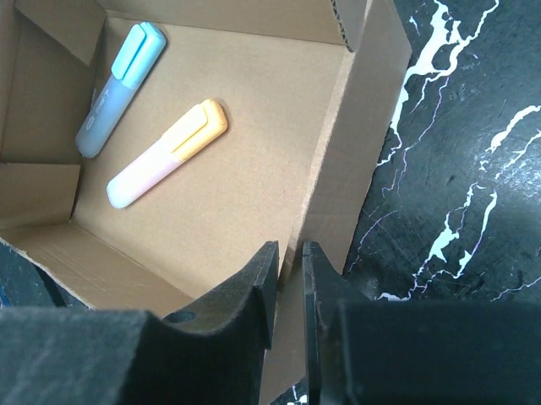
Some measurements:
Input: Are you pointing at the pale blue highlighter @ <144, 42> closely enough that the miss is under 51 mm?
Output: No.
Input: Are the gripper fingertips closer than 90 mm to the pink highlighter @ <199, 126>?
Output: No.
Input: Teleop check — nudging the hand 230 mm forward, would it still be short of the pale blue highlighter @ <144, 42>?
Output: No.
Input: Measure how far the brown corrugated cardboard box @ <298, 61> is from the gripper's fingertips. Measure in millimeters.
Output: Approx. 118 mm.
